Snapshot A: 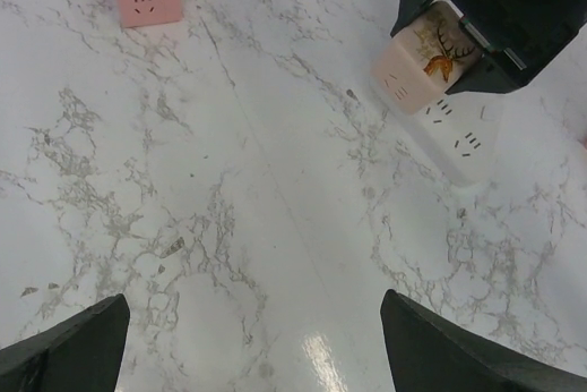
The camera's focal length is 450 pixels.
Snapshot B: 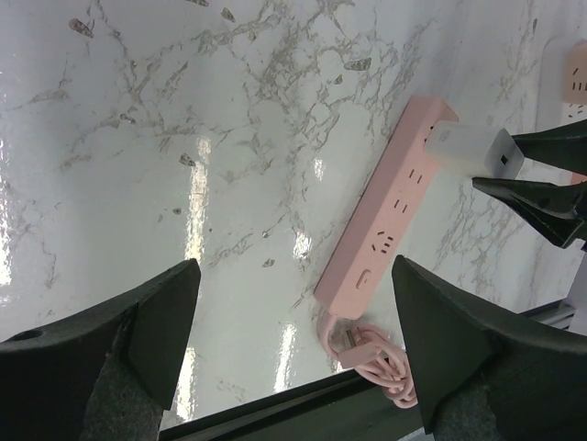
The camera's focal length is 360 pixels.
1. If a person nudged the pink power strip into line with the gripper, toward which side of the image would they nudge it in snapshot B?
left
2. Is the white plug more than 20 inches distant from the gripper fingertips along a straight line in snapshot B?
no
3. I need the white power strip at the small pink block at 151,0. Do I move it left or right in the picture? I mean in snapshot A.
left
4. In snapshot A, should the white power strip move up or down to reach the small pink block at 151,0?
up
